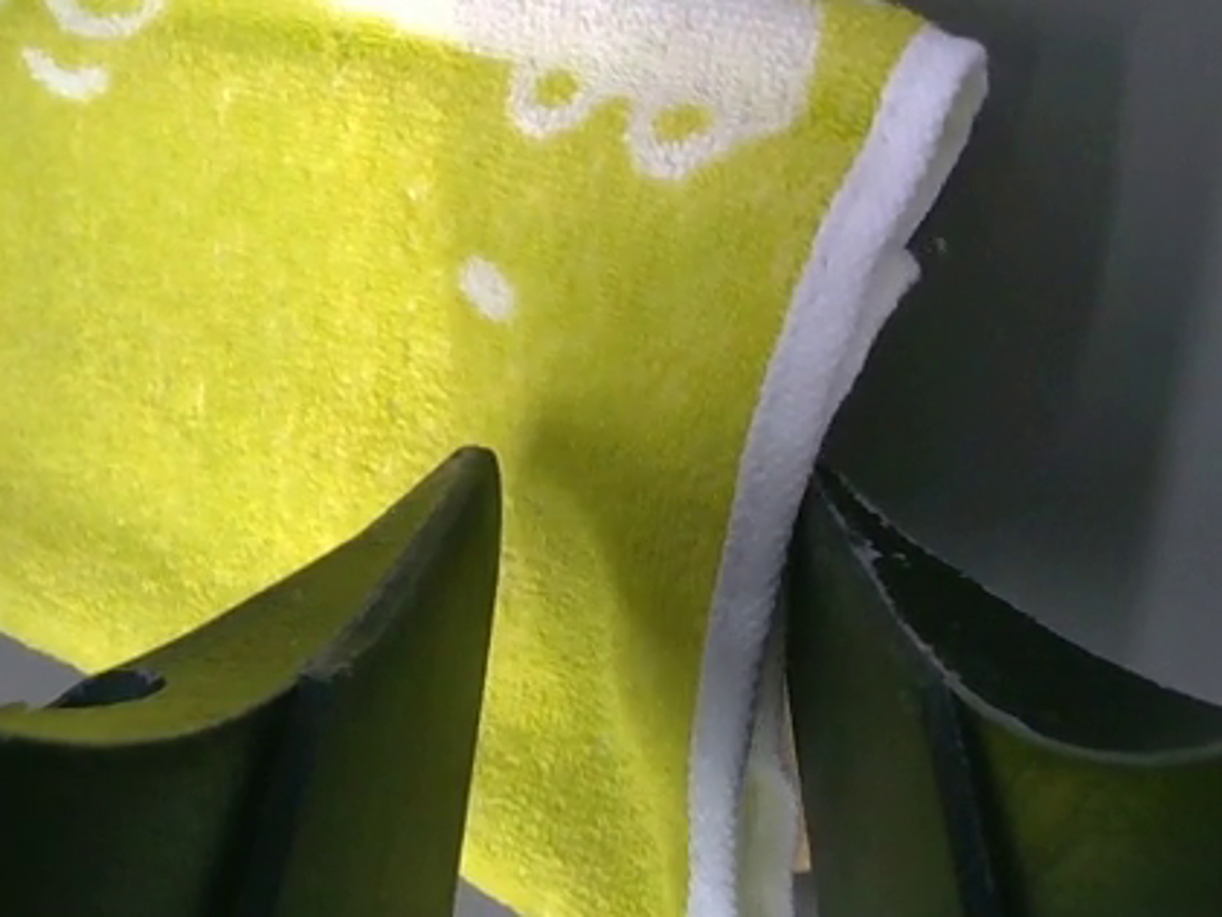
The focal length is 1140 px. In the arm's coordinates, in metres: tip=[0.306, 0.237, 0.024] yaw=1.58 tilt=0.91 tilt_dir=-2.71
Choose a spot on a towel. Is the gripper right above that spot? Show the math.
Towel: pixel (163, 219)
Where the gripper would land: (636, 471)
Gap right in the image ≈ -0.078 m
Gap up in the image ≈ 0.033 m
Image right, in the arm's axes = (cos(yaw), sin(yaw)) = (cos(1.58), sin(1.58)) = (-0.009, 1.000)
Image up, in the arm's axes = (-sin(yaw), cos(yaw)) = (-1.000, -0.009)
Move = gap right × image right + gap up × image up = -0.078 × (-0.009, 1.000) + 0.033 × (-1.000, -0.009) = (-0.032, -0.078) m
Goal = tip + move = (0.306, 0.237) + (-0.032, -0.078) = (0.274, 0.159) m
Distance to move = √((-0.032)² + (-0.078)²) = 0.084 m
Lined up (within 0.02 m)? 0.084 ≥ 0.02, so no
